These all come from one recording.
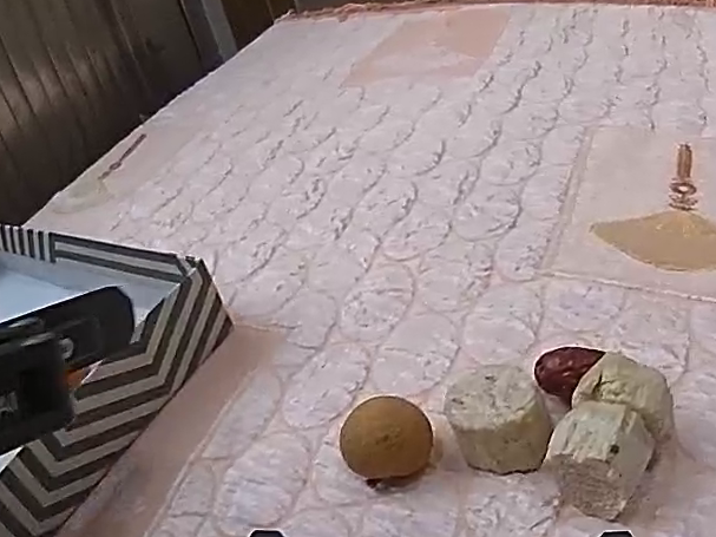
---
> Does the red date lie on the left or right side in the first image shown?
Right
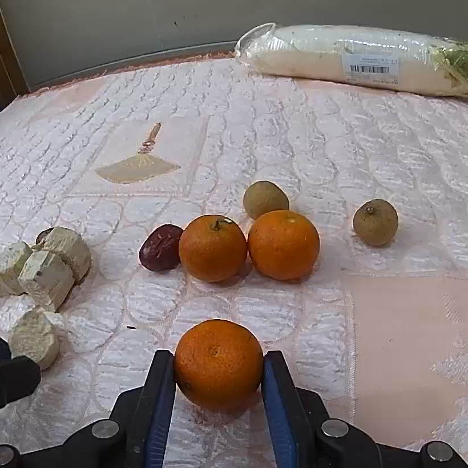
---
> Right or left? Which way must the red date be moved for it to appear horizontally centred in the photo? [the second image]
Right
